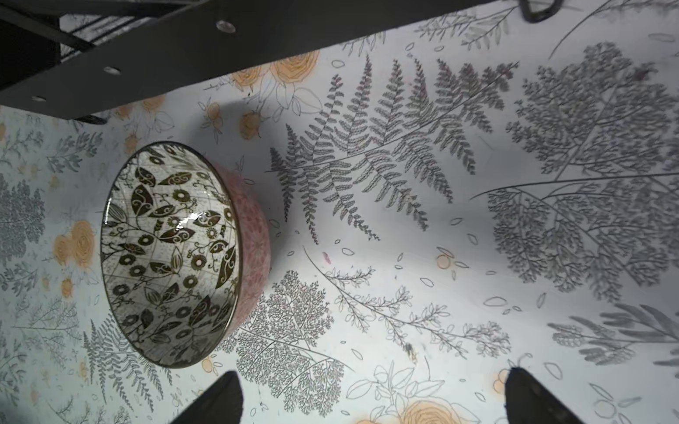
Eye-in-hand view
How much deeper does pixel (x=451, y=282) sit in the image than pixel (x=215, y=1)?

approximately 20 millimetres

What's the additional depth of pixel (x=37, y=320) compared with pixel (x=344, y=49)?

approximately 190 millimetres

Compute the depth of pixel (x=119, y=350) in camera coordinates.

approximately 301 millimetres

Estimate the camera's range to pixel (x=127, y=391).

approximately 296 millimetres

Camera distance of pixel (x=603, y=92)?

approximately 121 millimetres

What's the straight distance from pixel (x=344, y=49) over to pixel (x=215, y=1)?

approximately 77 millimetres

